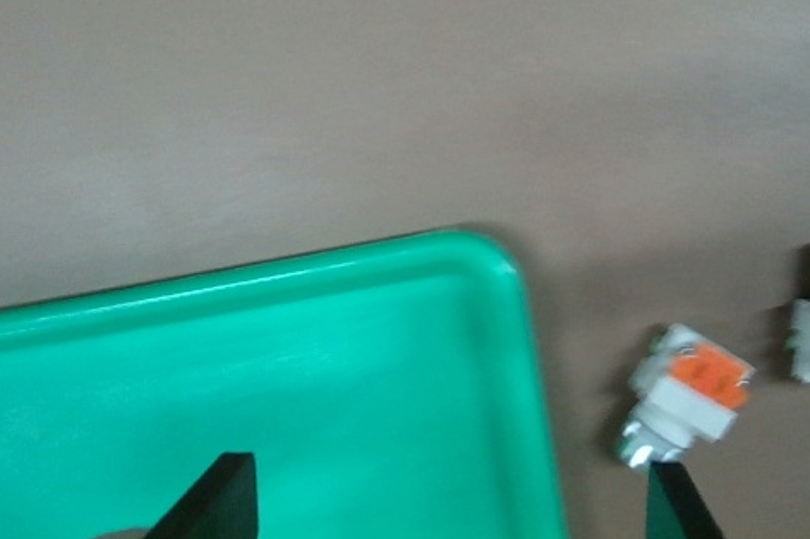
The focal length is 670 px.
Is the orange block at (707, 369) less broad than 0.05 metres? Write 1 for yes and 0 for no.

1

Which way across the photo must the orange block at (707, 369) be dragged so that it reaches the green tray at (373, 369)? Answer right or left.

left

